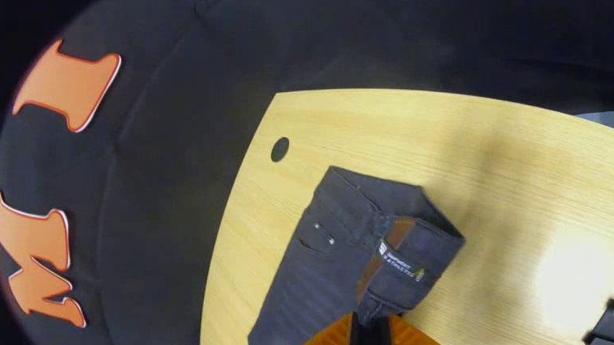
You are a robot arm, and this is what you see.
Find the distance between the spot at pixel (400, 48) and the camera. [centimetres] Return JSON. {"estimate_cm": 69.8}
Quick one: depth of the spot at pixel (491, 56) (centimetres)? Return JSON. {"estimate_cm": 64.6}
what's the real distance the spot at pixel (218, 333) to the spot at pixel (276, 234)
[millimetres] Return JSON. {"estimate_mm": 389}
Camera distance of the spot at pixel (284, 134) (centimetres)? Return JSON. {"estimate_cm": 52.0}
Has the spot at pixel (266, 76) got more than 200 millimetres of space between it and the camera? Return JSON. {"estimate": true}
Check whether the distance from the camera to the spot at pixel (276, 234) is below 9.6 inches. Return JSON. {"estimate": false}
